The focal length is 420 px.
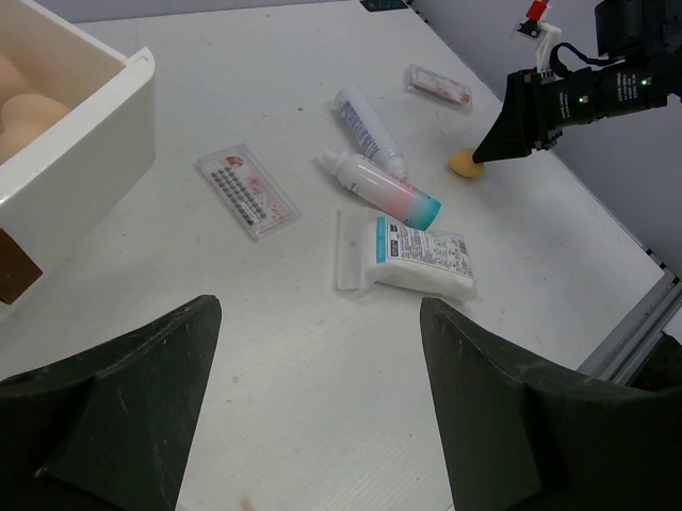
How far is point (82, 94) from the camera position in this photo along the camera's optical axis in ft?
0.837

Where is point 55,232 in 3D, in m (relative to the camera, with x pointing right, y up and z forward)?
(-0.141, 0.014, 0.211)

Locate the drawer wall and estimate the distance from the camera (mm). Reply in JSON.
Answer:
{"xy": [90, 138], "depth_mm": 202}

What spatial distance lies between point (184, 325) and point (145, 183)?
38.1cm

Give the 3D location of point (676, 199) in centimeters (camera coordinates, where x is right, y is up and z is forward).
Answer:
(54.9, 9.6, 66.2)

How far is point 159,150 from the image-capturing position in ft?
1.555

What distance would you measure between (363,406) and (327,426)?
4.2cm

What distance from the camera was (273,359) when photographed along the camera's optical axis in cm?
39.9

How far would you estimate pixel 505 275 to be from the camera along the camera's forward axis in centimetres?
54.6

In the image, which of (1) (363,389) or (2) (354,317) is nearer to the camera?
(1) (363,389)

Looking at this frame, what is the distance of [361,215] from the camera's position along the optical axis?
50.3 centimetres

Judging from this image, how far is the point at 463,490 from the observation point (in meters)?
0.102

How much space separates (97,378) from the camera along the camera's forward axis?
76 mm

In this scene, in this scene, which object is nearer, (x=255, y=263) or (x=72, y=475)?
(x=72, y=475)

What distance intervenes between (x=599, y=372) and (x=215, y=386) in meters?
0.459

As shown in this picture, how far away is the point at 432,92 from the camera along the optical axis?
0.682m

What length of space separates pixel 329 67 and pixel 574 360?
0.537 m

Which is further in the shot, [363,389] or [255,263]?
[255,263]
